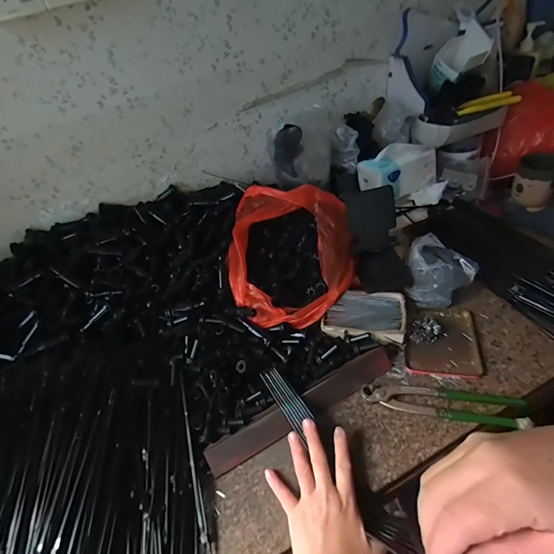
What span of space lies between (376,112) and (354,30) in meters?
0.169

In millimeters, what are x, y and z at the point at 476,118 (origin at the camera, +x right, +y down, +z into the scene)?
(443, -351, 763)

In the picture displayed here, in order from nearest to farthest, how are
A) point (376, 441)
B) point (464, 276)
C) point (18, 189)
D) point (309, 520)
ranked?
1. point (309, 520)
2. point (376, 441)
3. point (464, 276)
4. point (18, 189)

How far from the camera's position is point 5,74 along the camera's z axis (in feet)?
1.807

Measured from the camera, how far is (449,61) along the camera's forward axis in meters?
0.791

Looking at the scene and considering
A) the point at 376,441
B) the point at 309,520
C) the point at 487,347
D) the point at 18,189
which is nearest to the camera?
the point at 309,520

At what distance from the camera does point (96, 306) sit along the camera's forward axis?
59.1cm

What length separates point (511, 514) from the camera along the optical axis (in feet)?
0.568

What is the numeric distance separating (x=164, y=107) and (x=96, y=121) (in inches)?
5.01

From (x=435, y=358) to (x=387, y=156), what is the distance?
1.367 ft

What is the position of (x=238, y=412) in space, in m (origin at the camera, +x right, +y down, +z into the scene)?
(-0.055, 0.193, 0.490)

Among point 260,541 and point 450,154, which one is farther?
point 450,154

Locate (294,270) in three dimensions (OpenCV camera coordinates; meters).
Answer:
(0.031, -0.012, 0.607)

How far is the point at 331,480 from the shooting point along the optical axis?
396mm

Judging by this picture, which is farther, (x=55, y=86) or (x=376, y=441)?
(x=55, y=86)

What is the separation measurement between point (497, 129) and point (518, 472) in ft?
2.696

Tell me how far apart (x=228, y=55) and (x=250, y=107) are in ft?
0.344

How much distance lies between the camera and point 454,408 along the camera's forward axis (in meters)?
0.454

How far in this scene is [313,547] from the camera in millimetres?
344

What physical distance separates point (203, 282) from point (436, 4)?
807 mm

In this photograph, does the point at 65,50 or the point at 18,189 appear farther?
the point at 18,189

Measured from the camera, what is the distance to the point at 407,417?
0.454 metres

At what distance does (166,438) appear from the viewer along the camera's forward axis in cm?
45.3
